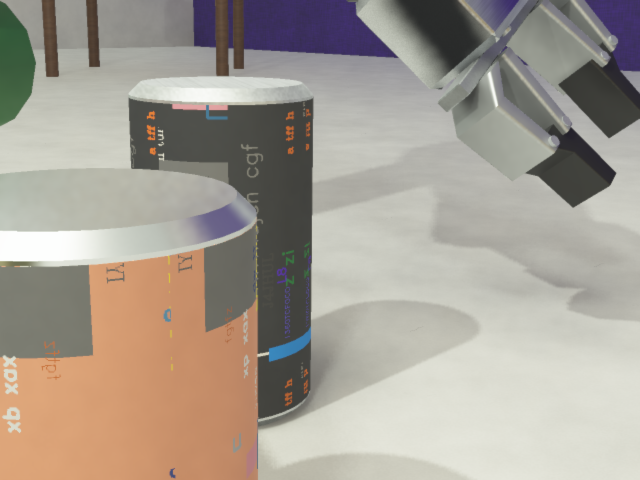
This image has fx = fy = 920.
**Question:** What is the distance between the camera and the spot at 58,301? Answer in a sentence.
**Answer:** It's about 15.6 centimetres away.

**Question:** How far does the spot at 266,81 lie from the point of view of this shot? Tell me briefly.
**Answer:** 33.7 centimetres, roughly.

**Question:** The spot at 636,405 farther than the spot at 22,430 by? Tell me briefly.
**Answer:** By about 19.7 centimetres.

**Question:** Range to the spot at 372,47? Tell me briefly.
**Answer:** 318.4 centimetres or so.

**Question:** Straight-line distance, the spot at 636,405 to the spot at 262,450? Tell me briefly.
**Answer:** 14.9 centimetres

**Question:** How far apart, point to point, are the spot at 22,430 and the spot at 58,301? Tell me briefly.
**Answer:** Best guess: 2.5 centimetres.

**Question:** Camera distance of the spot at 262,450? Tell me briefly.
**Answer:** 31.8 centimetres, roughly.

